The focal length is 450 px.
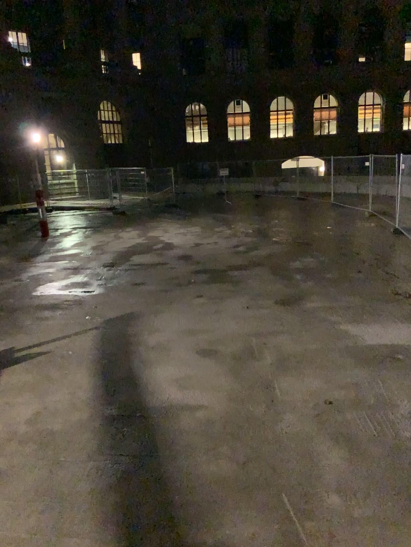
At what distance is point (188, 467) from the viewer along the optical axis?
123 inches

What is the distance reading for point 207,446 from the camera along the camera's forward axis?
3.33 meters

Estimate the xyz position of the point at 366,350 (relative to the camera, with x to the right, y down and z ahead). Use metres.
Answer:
(1.66, 0.85, 4.67)

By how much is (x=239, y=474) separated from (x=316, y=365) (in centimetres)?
168

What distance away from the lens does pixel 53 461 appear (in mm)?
3264

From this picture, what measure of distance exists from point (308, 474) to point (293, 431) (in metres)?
0.45

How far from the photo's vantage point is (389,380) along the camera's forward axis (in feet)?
13.4

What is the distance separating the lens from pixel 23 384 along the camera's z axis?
436 centimetres

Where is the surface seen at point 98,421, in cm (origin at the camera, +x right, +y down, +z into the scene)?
(-87, 126, 371)

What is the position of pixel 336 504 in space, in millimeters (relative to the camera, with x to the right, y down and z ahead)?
(802, 1448, 2773)

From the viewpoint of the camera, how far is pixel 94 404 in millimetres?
3959

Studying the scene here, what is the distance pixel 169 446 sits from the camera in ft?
11.0

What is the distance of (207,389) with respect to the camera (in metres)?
4.11

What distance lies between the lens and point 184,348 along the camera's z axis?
16.3 feet

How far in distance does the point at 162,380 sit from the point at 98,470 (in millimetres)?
1242

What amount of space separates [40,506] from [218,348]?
247 centimetres
